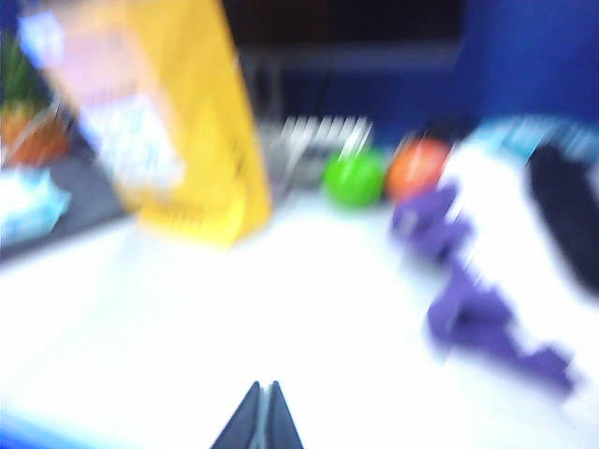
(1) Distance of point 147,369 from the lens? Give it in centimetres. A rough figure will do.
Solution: 33 centimeters
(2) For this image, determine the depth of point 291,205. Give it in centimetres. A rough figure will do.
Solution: 57 centimeters
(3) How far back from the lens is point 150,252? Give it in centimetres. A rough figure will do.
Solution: 48 centimeters
